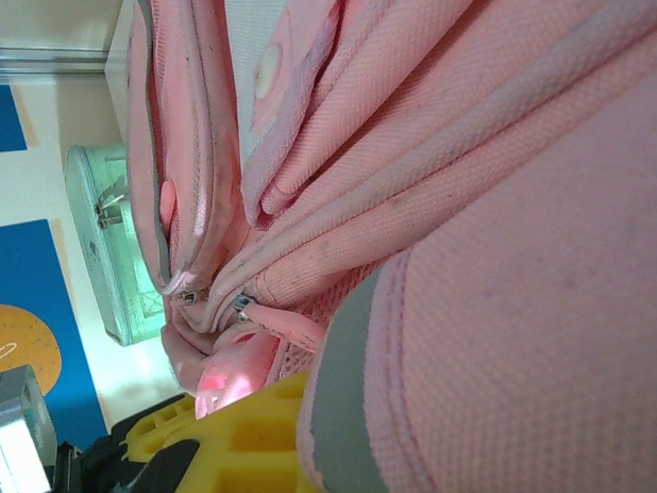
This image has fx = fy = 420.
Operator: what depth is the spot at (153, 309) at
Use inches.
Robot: 19.7 inches
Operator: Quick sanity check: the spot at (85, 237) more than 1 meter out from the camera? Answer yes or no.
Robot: No
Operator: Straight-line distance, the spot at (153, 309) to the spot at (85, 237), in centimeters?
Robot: 14.9 centimeters
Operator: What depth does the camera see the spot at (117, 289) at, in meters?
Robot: 0.474 meters
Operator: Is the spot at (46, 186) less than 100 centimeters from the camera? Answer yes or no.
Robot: Yes
